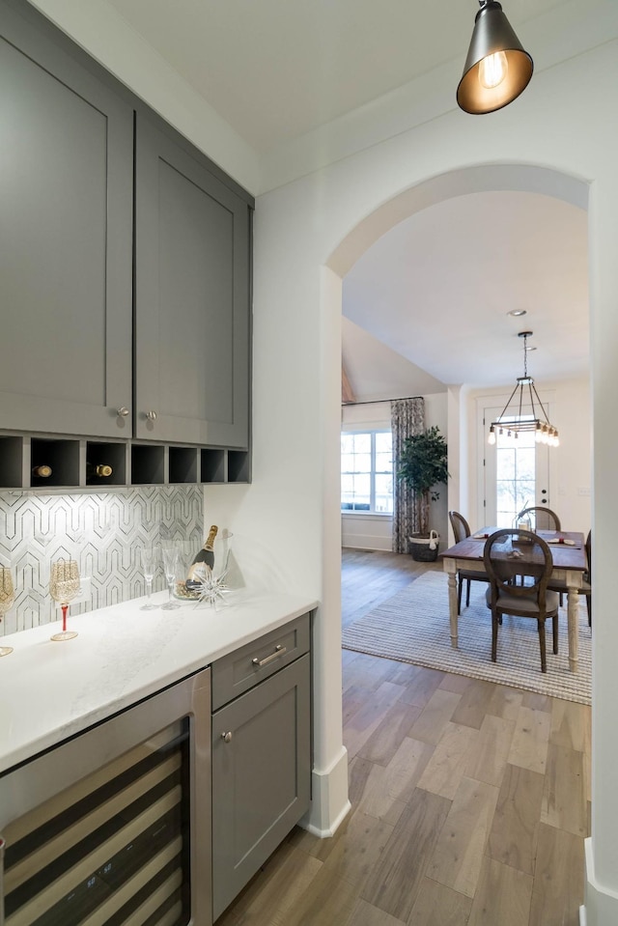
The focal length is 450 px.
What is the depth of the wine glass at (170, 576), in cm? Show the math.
Edges: (170, 543), (171, 610)
Real size: about 26.0 cm
Size in pixels = sqrt((171 - 170)^2 + (610 - 543)^2) = 67 px
Distance from the camera = focal length * real size / size in pixels = 450 * 26.0 / 67 = 174.6 cm
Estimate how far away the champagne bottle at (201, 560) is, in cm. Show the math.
Edges: (217, 527), (186, 590)
Real size: about 30.6 cm
Size in pixels = sqrt((217 - 186)^2 + (590 - 527)^2) = 70 px
Distance from the camera = focal length * real size / size in pixels = 450 * 30.6 / 70 = 196.7 cm
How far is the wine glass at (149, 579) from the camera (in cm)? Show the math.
Edges: (148, 548), (148, 610)
Real size: about 23.5 cm
Size in pixels = 610 - 548 = 62 px
Distance from the camera = focal length * real size / size in pixels = 450 * 23.5 / 62 = 170.6 cm
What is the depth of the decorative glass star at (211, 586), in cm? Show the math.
Edges: (212, 571), (212, 606)
Real size: about 13.9 cm
Size in pixels = 606 - 571 = 35 px
Distance from the camera = focal length * real size / size in pixels = 450 * 13.9 / 35 = 178.7 cm
